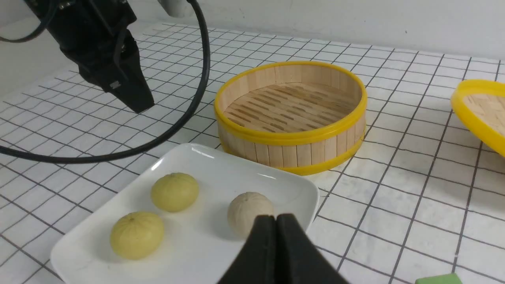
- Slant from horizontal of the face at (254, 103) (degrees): 13°
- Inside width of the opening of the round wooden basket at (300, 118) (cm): 21 centimetres
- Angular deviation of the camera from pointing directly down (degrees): 56°
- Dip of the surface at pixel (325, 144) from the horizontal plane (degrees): 86°
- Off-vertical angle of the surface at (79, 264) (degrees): 84°
